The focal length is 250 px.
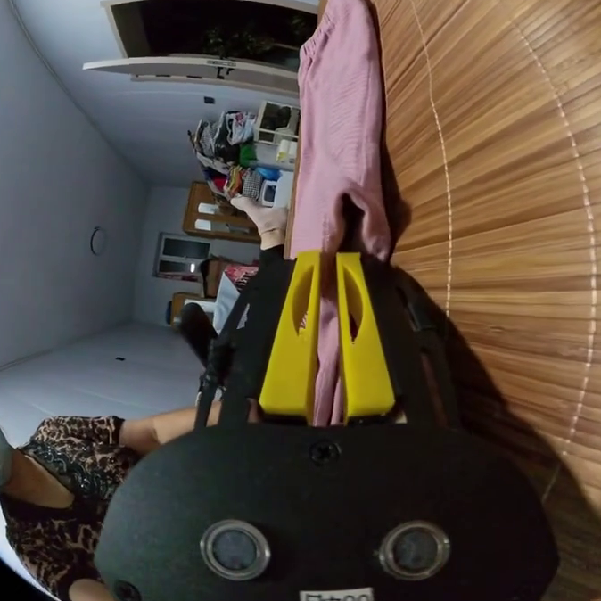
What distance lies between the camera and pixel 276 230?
93.8 cm

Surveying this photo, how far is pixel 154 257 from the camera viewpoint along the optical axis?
4953 millimetres

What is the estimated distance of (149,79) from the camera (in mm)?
1728

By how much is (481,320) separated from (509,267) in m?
0.027

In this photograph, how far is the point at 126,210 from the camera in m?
4.111

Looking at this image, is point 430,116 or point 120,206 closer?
point 430,116

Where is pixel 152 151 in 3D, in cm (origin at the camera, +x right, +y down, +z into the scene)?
(-255.6, -235.0, 331.0)

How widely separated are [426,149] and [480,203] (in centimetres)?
6.3

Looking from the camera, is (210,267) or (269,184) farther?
(210,267)

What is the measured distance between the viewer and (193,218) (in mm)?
4540

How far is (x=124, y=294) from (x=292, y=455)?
5.817m

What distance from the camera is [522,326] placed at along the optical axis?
0.230ft

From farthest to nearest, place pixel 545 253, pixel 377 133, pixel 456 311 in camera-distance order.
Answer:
1. pixel 377 133
2. pixel 456 311
3. pixel 545 253

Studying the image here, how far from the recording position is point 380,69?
17.2 cm

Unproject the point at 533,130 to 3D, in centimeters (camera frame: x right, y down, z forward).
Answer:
(9.0, -6.3, 5.3)

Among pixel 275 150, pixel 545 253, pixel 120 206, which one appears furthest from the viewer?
pixel 120 206

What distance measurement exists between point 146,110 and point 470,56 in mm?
3730

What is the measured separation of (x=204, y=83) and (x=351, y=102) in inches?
111.63

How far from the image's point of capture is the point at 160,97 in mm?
2040

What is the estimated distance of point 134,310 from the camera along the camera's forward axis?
4.981m

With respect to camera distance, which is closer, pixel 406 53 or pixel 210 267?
pixel 406 53

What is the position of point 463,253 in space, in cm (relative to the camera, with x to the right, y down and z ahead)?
(7.8, -2.1, 10.2)
